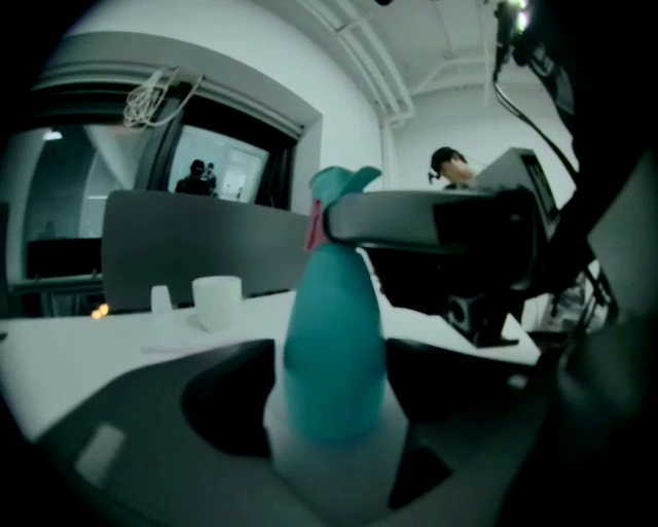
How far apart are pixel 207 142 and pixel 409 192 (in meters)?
1.20

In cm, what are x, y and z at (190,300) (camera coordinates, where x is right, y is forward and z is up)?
(-30.6, 26.8, -8.0)

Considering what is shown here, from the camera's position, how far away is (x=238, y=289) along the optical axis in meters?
0.23

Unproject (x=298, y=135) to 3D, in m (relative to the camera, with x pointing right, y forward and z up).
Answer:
(-0.210, 0.848, 0.850)

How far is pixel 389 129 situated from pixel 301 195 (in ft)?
5.56

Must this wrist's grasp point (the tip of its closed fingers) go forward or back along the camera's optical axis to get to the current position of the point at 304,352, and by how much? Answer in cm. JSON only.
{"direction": "back", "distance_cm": 3.7}

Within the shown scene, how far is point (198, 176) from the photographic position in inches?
26.29

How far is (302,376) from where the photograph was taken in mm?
70

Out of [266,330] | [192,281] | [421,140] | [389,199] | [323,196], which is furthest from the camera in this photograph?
[421,140]

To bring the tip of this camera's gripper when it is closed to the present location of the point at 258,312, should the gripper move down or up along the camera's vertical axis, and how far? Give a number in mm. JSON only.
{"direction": "down", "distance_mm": 51}

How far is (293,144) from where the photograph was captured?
0.88 metres

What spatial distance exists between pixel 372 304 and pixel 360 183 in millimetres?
67

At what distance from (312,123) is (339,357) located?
1.21m

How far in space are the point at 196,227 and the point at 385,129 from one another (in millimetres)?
2204

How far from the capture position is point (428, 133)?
4.588 ft

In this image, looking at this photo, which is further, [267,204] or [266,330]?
[267,204]

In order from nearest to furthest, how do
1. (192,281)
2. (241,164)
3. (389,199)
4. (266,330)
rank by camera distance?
(389,199)
(266,330)
(192,281)
(241,164)

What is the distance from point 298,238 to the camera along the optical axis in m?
0.48

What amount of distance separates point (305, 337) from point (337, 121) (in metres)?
1.31

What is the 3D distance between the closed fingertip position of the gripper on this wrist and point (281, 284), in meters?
0.37

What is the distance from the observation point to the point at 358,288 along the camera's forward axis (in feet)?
0.27

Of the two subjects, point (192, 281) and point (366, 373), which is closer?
point (366, 373)

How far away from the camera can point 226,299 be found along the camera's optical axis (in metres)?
0.21

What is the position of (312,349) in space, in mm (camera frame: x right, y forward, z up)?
(-9, 72, -43)

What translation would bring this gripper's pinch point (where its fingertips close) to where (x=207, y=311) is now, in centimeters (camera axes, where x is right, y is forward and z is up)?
(-19.3, 8.2, -1.9)

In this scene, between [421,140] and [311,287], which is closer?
[311,287]

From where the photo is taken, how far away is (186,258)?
0.26 meters
